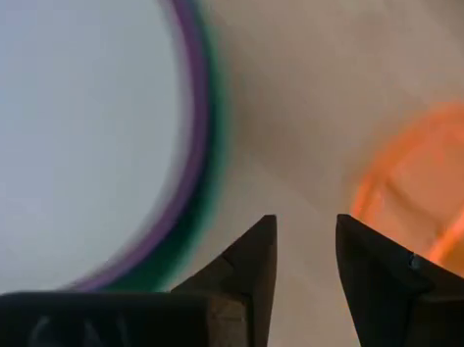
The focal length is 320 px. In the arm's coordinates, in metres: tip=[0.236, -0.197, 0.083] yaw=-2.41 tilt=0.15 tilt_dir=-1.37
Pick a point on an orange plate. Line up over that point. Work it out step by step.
Orange plate: pixel (459, 206)
Spot straight below the gripper: (279, 168)
Error right in the picture ≈ 0.125 m
Error up in the picture ≈ -0.029 m
Picture right, in the arm's axes = (cos(yaw), sin(yaw)) = (cos(-2.41), sin(-2.41)) = (-0.744, -0.668)
Picture up, in the arm's axes = (-sin(yaw), cos(yaw)) = (0.668, -0.744)
Move = error right * picture right + error up * picture up = 0.125 * (-0.744, -0.668) + (-0.029) * (0.668, -0.744) = (-0.112, -0.062) m
New position = tip + move = (0.236, -0.197) + (-0.112, -0.062) = (0.124, -0.259) m
Length of the move = sqrt((-0.112)^2 + (-0.062)^2) = 0.128 m
Lined up before moving (within 0.02 m)? 0.128 >= 0.02, so no
